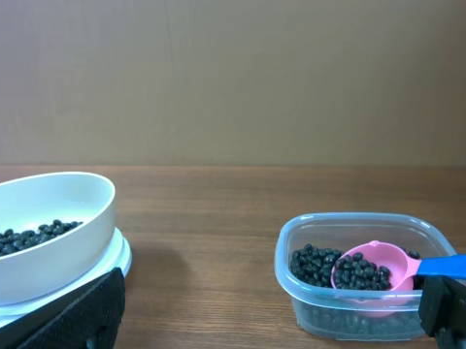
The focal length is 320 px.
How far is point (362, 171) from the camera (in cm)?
61.0
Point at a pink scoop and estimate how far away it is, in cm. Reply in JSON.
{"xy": [382, 253], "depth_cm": 32.1}
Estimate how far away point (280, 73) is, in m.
0.56
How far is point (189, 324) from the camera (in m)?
0.30
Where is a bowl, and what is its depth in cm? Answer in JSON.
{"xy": [20, 204], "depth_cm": 36.4}
